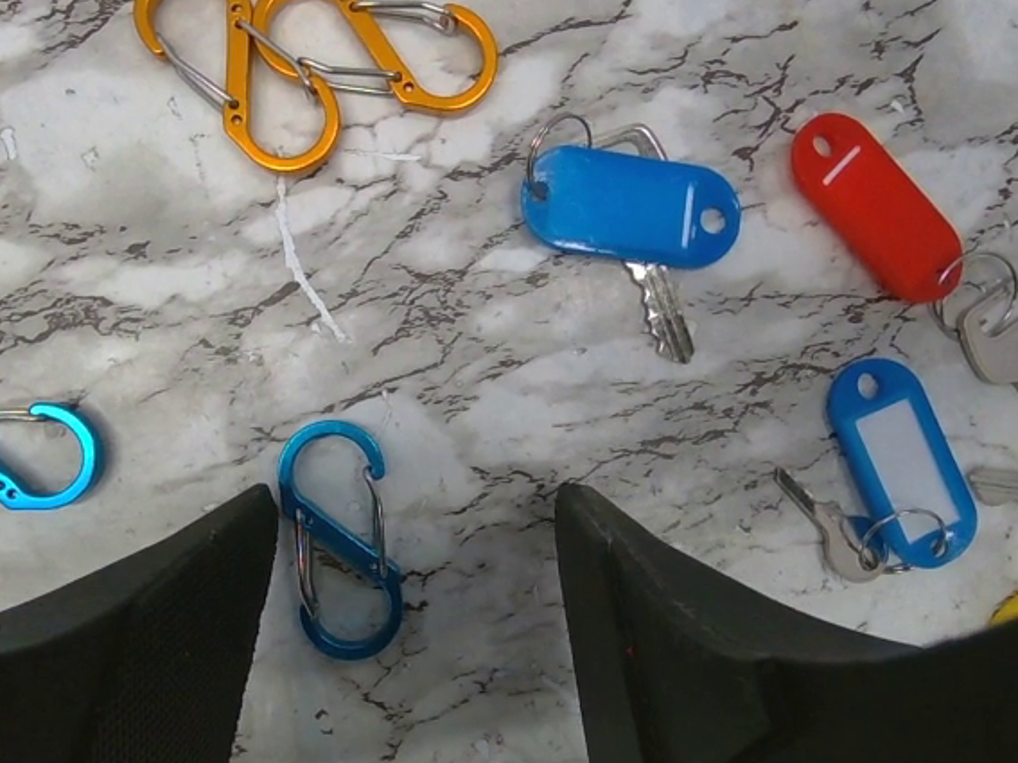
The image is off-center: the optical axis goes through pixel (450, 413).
Question: What is the 3D position of the blue tag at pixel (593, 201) relative to the camera, given as x, y, z in cm with axes x right, y up, z backward?
Answer: (3.0, 4.4, -14.8)

Question: x, y, z in cm of the blue clip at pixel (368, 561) relative to the camera (x right, y up, z backward)?
Answer: (-1.7, -3.2, -15.2)

